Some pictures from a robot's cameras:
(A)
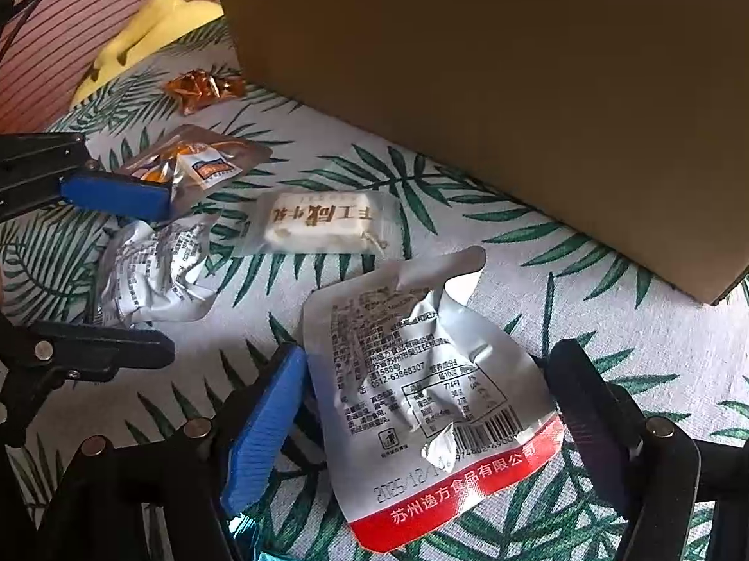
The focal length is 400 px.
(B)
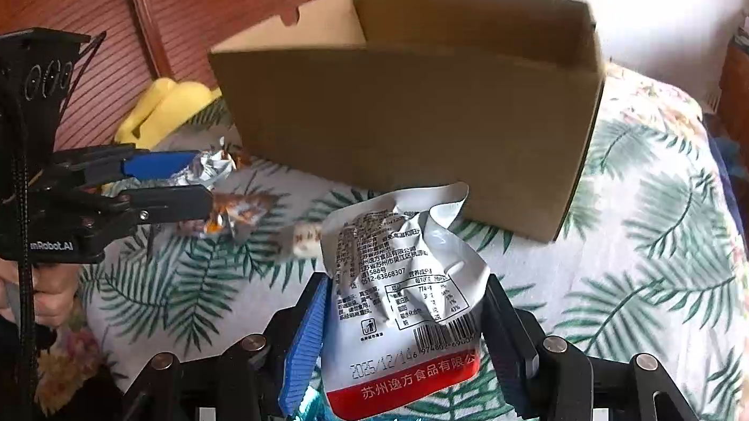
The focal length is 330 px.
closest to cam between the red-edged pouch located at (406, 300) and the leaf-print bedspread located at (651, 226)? The red-edged pouch
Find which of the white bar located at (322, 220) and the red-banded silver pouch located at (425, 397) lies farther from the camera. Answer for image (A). The white bar
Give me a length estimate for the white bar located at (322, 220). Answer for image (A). Roughly 6.0 centimetres
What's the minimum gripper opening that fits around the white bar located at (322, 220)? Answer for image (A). Roughly 2.4 centimetres
